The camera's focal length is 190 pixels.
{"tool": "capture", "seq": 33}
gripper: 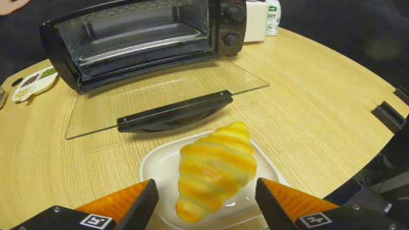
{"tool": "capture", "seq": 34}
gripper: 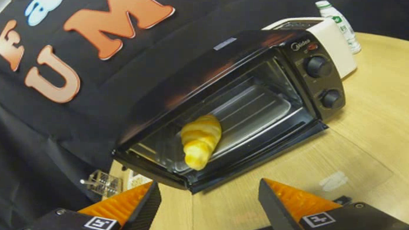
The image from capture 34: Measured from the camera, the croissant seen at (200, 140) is 327 mm away.
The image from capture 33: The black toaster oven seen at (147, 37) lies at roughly 386 mm from the camera.
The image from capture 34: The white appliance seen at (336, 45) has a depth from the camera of 283 mm.
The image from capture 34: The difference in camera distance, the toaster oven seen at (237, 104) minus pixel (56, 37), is -191 mm.
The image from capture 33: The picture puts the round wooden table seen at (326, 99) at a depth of 307 mm.
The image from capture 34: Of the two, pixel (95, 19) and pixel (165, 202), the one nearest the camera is pixel (165, 202).
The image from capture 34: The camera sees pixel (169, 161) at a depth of 364 mm.
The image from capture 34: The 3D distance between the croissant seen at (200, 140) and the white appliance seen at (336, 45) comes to 332 mm.
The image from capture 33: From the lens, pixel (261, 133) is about 254 mm away.
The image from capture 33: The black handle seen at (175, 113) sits 232 mm from the camera.
